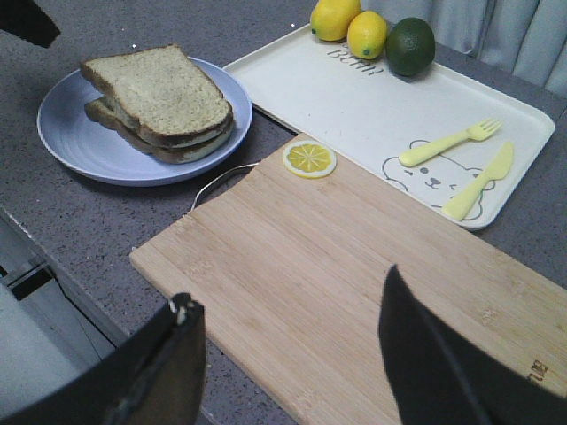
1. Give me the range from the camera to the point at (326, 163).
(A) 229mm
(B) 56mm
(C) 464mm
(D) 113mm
(C)
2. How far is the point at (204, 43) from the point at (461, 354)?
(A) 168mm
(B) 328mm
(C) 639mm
(C)
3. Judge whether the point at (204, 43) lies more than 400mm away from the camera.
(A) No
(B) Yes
(B)
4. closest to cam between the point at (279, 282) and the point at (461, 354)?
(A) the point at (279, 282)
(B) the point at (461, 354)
(B)
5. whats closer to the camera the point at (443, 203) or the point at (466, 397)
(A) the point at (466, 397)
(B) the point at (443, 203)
(A)
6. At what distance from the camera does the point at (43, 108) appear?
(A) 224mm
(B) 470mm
(B)
